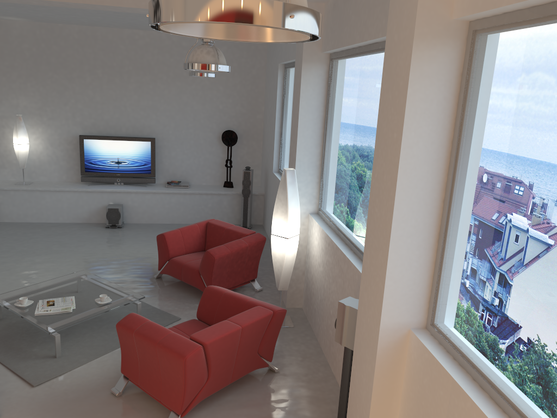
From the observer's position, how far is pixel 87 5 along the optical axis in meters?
4.83

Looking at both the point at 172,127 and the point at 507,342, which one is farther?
the point at 172,127

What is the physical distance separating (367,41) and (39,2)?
333 cm

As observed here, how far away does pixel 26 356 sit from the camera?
456 cm

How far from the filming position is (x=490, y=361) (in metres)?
2.39

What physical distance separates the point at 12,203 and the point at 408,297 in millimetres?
7976

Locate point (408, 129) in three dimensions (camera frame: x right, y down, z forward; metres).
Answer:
(0.72, -0.44, 2.67)

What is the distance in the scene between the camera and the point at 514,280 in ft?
7.29

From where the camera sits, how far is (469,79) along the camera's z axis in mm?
2589

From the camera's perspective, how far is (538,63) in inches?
82.2

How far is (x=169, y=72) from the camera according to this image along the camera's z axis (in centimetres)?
908

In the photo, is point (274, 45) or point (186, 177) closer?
point (274, 45)

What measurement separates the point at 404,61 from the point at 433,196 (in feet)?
2.55

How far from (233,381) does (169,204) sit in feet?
18.0

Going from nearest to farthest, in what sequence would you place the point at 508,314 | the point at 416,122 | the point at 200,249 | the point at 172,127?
the point at 508,314
the point at 416,122
the point at 200,249
the point at 172,127

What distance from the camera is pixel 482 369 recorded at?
2.45m

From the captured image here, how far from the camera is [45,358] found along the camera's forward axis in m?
4.54

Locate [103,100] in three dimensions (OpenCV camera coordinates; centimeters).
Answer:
(-328, -202, 901)

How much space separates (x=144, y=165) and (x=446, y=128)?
24.2 feet

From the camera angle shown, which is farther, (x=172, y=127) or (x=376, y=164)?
(x=172, y=127)

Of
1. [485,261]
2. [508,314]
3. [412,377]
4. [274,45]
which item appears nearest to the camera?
[508,314]

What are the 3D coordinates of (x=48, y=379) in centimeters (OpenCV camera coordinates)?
(-202, 149, 422)

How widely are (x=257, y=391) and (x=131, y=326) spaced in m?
1.25
